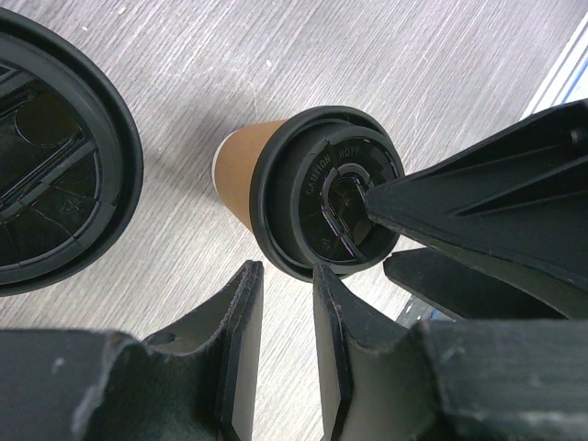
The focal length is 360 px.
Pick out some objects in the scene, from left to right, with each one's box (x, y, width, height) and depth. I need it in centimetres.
- black plastic cup lid: [0, 8, 142, 288]; 10.9 cm
- brown paper coffee cup: [212, 120, 73, 111]; 19.3 cm
- black plastic cup lid: [250, 107, 153, 174]; 15.8 cm

